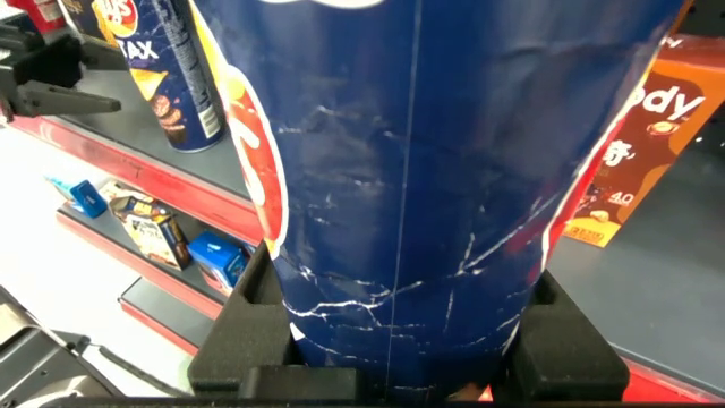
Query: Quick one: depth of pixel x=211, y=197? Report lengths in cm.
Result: 39.2
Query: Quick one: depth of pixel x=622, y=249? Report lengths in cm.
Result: 33.0
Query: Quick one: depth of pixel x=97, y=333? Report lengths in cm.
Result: 143.7
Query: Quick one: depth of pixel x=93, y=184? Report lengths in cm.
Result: 88.6
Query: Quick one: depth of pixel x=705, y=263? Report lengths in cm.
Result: 31.9
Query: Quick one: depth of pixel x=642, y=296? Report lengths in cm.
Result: 29.9
